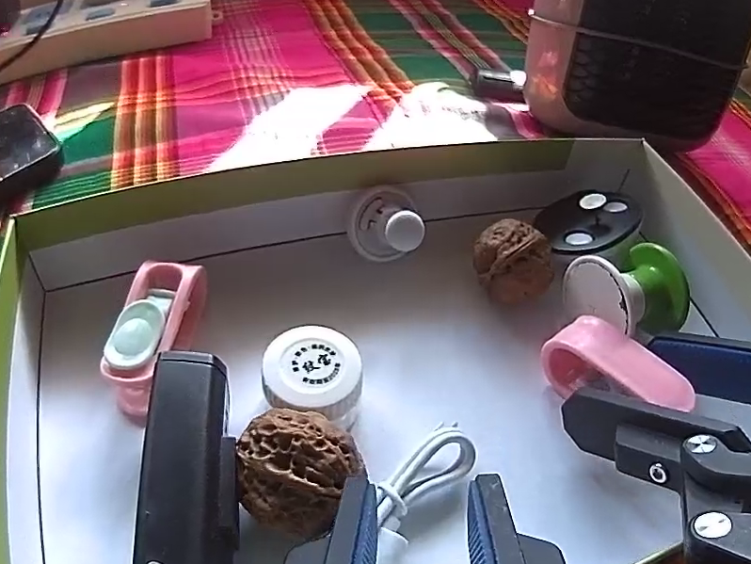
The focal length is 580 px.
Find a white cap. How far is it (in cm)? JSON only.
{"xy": [313, 371], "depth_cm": 14.9}
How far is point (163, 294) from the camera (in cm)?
15.6
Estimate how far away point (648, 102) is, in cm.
25.6
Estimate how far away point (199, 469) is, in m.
0.119
